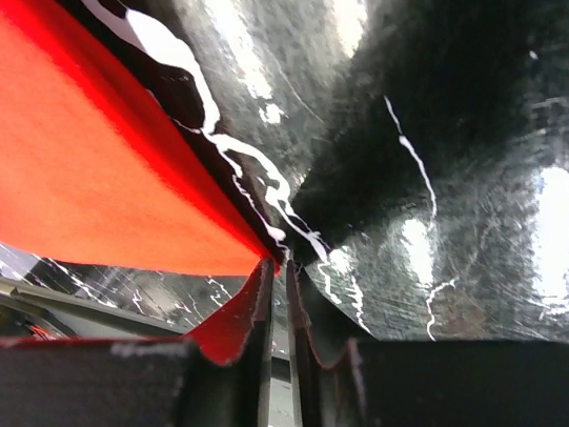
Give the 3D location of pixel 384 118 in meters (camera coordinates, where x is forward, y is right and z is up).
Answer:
(0.091, 0.022, 0.021)

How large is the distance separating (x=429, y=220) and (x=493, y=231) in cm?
1.5

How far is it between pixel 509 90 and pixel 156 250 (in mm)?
149

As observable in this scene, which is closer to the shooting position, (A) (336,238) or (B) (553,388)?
(B) (553,388)

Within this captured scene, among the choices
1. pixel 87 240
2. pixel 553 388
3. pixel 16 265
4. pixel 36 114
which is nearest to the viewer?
pixel 553 388

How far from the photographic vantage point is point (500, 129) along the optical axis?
3.21 inches

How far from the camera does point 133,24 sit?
0.332 ft

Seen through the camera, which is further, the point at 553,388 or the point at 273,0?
the point at 273,0

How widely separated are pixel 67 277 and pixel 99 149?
0.701ft

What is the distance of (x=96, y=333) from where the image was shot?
15.76 inches

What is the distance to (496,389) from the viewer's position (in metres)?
0.032

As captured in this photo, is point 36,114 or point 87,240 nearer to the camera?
point 36,114

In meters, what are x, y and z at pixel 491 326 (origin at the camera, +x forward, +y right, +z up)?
(0.130, 0.066, -0.036)

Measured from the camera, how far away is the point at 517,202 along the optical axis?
9.2 cm

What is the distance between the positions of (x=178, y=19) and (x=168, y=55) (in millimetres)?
11

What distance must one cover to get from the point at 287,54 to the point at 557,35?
0.050 meters

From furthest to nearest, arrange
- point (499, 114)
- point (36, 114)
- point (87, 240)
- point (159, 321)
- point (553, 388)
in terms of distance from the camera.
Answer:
point (159, 321)
point (87, 240)
point (36, 114)
point (499, 114)
point (553, 388)

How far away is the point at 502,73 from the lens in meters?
0.074

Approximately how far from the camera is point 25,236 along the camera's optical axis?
0.792 ft

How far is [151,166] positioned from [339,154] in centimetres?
5.7

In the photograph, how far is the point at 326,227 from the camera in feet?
0.420

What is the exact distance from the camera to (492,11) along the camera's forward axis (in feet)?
0.221

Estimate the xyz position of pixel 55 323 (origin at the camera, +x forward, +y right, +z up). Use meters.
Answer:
(0.440, -0.248, -0.119)
